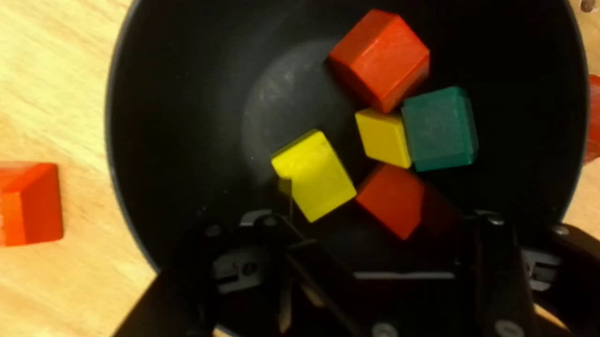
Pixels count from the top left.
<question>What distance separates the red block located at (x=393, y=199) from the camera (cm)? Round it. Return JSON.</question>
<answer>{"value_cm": 17}</answer>
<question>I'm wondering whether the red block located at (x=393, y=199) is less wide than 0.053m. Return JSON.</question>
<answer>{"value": true}</answer>
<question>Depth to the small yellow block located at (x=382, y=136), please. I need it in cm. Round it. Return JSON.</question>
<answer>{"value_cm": 16}</answer>
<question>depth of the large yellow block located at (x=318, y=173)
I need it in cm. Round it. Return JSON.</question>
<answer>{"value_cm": 16}</answer>
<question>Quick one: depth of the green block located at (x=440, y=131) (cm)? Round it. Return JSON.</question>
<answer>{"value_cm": 15}</answer>
